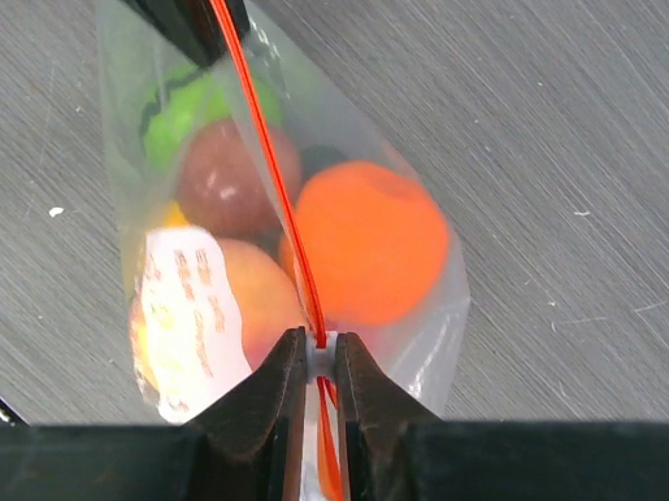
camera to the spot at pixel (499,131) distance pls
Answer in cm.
38.3 cm
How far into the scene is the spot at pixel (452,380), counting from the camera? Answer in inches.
14.7 in
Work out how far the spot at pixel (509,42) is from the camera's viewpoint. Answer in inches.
15.2 in
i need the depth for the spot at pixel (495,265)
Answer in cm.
38.1 cm
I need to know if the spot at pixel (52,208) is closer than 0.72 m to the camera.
yep
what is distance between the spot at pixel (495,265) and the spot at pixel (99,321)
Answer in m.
0.286 m
